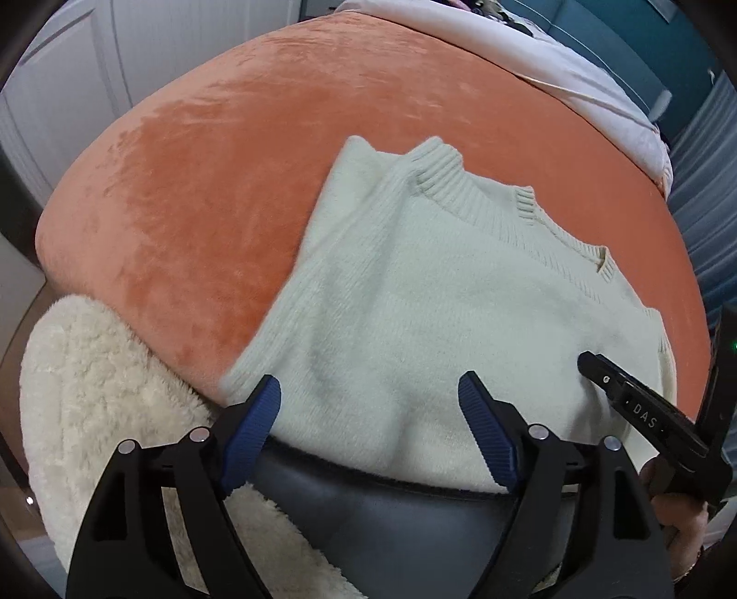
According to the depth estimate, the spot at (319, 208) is 18.2 centimetres from the camera.
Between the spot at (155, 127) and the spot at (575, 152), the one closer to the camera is the spot at (155, 127).
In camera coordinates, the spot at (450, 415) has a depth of 14.5 centimetres.
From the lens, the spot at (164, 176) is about 18.3 centimetres away.
